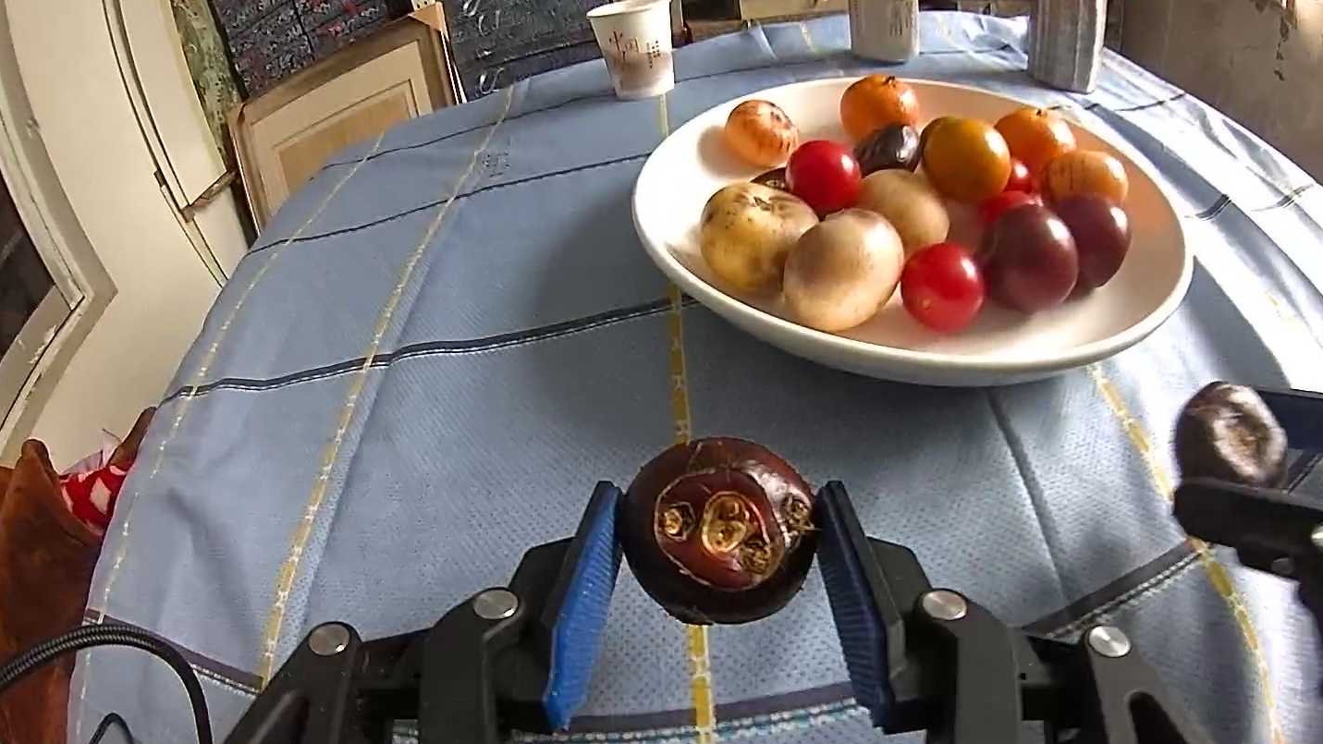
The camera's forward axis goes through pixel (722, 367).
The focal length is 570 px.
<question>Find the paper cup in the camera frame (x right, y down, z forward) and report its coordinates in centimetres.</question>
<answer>(-7.1, -26.7, 40.6)</answer>
